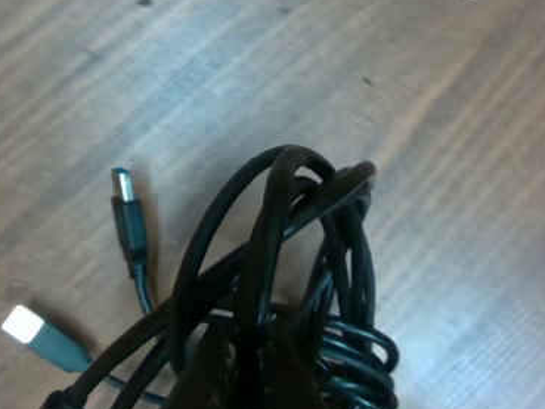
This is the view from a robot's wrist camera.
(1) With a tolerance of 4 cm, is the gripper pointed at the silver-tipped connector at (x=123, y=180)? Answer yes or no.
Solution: no
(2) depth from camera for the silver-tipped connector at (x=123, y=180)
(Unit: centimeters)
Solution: About 23.4 cm.
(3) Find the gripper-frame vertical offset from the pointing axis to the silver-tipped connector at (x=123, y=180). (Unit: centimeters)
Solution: Down 3.3 cm.
